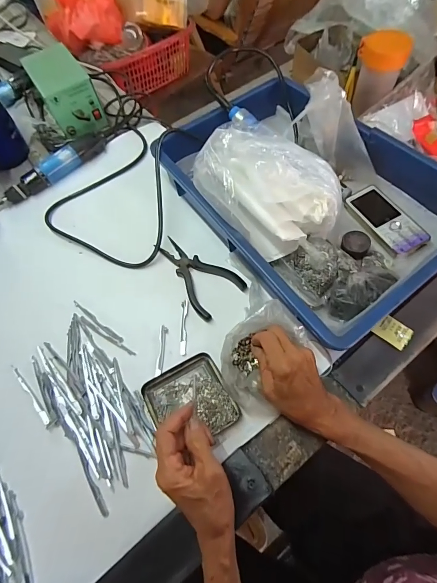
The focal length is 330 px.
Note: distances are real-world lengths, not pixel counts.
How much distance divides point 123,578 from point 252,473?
15.9cm

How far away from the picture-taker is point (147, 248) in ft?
1.709

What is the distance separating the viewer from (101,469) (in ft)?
1.255

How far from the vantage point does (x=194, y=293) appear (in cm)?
48.3

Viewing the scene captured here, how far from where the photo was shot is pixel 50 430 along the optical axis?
0.412m

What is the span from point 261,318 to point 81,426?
0.842 feet

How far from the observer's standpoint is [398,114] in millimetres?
556

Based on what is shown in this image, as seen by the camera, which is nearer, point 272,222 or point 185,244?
point 272,222

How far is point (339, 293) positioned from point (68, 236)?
435 millimetres

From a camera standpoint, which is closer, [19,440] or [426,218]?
[19,440]

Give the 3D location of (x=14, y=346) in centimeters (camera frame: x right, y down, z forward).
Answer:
(-28.8, 7.7, 46.8)

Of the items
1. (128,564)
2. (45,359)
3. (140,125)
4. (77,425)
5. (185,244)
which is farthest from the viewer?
(140,125)

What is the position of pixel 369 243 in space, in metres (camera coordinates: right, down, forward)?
(0.211, -0.068, 0.464)

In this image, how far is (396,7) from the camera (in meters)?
0.638

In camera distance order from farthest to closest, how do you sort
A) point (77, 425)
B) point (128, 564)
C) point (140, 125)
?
point (140, 125) > point (77, 425) > point (128, 564)

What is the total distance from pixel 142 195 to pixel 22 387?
0.340m

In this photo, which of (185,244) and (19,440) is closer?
(19,440)

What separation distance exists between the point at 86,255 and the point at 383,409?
972 millimetres

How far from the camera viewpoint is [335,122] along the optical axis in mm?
452

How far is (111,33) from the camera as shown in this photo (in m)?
0.748

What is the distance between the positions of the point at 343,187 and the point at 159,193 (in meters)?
0.287

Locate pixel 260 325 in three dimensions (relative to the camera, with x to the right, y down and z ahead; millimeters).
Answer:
(51, 42, 401)

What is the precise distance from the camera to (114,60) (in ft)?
2.608
